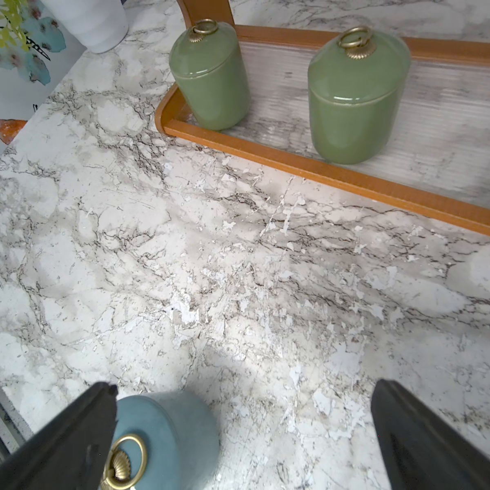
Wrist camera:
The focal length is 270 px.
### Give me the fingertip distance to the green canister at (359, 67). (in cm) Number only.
21.7

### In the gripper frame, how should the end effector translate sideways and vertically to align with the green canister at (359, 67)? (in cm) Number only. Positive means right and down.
8.2, -10.6

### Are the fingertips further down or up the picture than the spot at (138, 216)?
down

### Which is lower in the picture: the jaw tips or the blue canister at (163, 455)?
the blue canister at (163, 455)

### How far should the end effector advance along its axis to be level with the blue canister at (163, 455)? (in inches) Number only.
1.2

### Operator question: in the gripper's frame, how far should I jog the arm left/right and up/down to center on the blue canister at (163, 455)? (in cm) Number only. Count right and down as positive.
-4.9, 8.7

